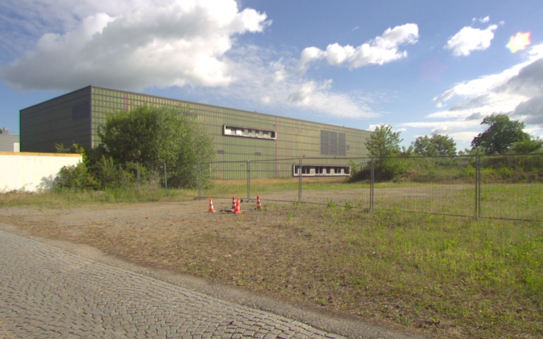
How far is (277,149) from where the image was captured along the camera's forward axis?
205ft

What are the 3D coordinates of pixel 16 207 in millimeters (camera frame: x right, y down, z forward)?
(-10938, 1587, 16842)

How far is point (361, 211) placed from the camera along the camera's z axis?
12.7 m

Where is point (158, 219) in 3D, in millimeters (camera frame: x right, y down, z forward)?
(-3471, 1499, 12061)

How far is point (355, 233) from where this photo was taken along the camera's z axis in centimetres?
862

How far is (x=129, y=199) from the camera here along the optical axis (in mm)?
20708

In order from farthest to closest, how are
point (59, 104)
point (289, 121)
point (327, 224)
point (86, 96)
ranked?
point (289, 121), point (59, 104), point (86, 96), point (327, 224)

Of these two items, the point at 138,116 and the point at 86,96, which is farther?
the point at 86,96

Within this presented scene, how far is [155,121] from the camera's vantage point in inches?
1140

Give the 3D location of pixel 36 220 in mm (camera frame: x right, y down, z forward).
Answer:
(-7421, 1564, 12419)

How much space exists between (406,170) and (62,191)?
43398mm

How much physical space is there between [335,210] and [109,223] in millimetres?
6792

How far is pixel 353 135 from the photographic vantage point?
80090mm

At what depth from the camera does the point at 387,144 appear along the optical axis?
176 feet

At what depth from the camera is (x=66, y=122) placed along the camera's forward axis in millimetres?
44360

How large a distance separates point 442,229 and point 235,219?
5.61 meters

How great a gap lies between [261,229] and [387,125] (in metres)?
48.6

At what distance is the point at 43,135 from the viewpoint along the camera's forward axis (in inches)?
1944

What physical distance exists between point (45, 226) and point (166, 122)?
20.3 m

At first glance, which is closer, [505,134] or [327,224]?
[327,224]

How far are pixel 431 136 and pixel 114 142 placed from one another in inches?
2550

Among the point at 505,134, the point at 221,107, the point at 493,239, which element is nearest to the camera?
the point at 493,239

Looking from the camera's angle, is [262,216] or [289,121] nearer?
[262,216]
